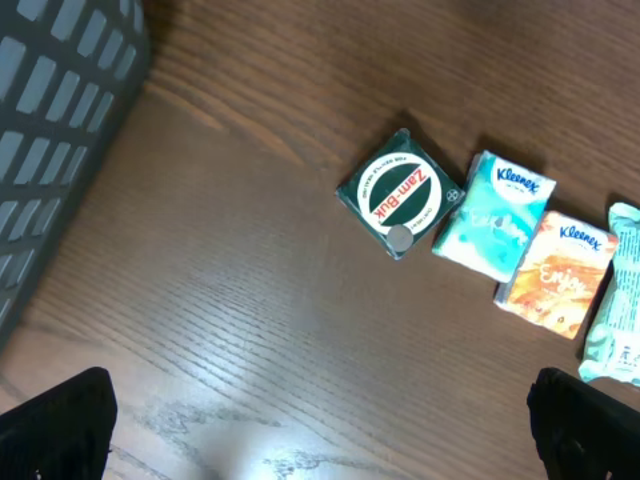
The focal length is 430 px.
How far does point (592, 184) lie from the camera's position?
0.31m

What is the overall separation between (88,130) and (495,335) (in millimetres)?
306

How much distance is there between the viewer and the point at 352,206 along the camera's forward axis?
0.955 feet

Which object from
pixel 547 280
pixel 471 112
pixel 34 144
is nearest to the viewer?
pixel 34 144

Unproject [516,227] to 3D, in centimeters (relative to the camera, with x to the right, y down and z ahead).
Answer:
(12.8, -0.8, 28.2)

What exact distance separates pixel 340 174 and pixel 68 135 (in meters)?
0.17

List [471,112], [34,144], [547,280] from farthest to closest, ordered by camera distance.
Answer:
[471,112]
[547,280]
[34,144]

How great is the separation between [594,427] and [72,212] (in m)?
0.33

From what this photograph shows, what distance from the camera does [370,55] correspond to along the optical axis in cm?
30.7

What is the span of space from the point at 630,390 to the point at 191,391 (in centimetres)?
32.4

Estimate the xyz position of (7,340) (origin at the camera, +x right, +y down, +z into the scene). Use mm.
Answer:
(-233, 75, 318)

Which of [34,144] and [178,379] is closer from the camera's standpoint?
[34,144]

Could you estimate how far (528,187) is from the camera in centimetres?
28.1

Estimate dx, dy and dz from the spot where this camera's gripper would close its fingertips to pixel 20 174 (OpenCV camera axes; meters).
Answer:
(-0.148, -0.067, 0.119)

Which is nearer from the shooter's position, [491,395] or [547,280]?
[547,280]

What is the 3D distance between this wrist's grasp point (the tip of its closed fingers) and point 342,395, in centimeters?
23.9

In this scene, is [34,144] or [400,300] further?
[400,300]

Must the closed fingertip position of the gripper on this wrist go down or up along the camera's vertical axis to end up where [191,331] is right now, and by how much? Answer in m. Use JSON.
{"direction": "down", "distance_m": 0.034}

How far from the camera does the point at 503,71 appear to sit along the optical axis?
0.31 m

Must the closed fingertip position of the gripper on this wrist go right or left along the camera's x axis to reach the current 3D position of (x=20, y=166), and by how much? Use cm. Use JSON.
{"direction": "left", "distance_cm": 14.5}

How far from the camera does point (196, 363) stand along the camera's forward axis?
32.1 cm

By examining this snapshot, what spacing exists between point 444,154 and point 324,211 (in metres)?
0.10

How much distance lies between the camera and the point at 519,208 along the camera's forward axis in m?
0.28

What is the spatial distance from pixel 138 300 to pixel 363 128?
0.680 feet

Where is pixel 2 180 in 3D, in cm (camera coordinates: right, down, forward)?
(-15.0, -2.8, 20.2)

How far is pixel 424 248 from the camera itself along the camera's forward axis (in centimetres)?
31.3

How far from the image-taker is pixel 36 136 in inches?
8.24
